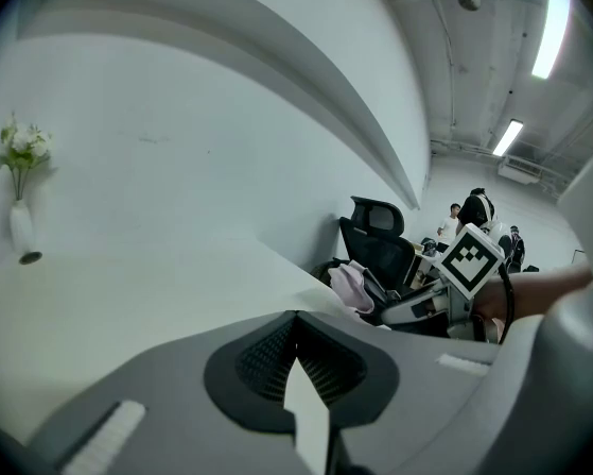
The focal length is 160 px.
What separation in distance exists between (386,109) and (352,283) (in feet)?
3.646

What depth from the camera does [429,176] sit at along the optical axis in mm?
3272

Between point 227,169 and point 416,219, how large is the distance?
4478mm

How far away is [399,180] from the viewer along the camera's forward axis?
172.4 cm

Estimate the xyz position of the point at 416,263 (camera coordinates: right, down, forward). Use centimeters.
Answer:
(123.6, 27.0, 143.2)

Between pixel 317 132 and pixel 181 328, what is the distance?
32.83 inches

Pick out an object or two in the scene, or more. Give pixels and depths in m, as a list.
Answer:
- umbrella (354, 285): 0.279 m

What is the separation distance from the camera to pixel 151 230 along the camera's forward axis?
0.357 m

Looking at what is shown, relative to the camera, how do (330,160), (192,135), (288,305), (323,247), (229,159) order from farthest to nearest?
(323,247)
(330,160)
(229,159)
(192,135)
(288,305)

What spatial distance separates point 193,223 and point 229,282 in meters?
0.250

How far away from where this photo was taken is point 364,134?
91.0cm

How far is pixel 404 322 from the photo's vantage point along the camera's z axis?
0.627 feet

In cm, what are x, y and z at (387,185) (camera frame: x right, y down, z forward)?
(99.0, -55.8, 155.5)

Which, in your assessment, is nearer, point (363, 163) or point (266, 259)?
point (266, 259)

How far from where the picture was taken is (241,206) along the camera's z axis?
541 millimetres

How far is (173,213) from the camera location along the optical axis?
39.1 centimetres

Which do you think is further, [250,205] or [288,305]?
[250,205]

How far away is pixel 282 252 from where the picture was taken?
758 mm
